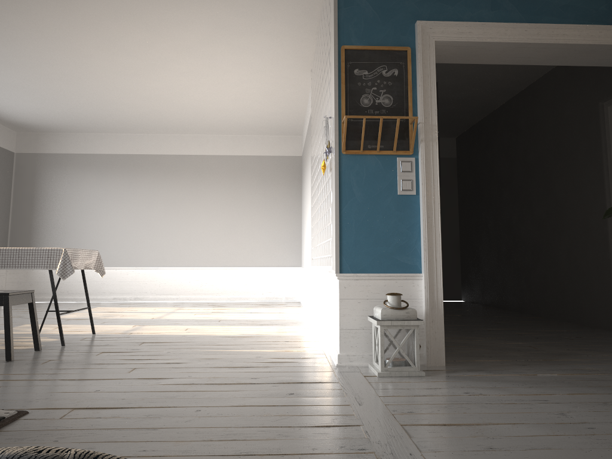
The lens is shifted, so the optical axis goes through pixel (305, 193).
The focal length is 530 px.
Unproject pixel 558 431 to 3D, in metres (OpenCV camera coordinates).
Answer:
(1.00, 0.94, 2.10)

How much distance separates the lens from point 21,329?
5.36 metres

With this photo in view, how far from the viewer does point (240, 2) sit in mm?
4781

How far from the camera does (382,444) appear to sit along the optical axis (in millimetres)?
1949

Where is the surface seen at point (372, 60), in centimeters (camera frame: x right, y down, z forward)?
(47, -93, 372)

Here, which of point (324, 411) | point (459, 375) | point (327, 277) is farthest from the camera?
point (327, 277)

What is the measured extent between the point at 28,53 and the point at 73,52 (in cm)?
51

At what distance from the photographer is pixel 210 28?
17.4 feet

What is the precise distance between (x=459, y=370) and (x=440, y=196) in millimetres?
6721

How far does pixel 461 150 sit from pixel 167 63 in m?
5.62

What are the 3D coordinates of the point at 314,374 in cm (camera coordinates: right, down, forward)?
(5, 109, 319)

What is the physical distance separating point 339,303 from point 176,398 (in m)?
1.27

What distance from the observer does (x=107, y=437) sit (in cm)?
202

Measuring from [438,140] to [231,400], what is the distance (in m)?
2.18

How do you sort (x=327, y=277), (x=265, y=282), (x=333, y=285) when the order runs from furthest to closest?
(x=265, y=282) > (x=327, y=277) > (x=333, y=285)

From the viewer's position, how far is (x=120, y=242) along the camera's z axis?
9.36m

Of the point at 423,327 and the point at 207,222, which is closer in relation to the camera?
the point at 423,327

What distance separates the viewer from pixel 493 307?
26.5ft

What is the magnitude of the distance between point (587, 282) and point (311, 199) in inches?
128

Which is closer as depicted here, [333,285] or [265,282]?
[333,285]

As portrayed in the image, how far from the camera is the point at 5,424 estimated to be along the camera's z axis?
2165 mm

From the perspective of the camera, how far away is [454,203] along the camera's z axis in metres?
9.75

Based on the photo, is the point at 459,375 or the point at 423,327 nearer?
the point at 459,375
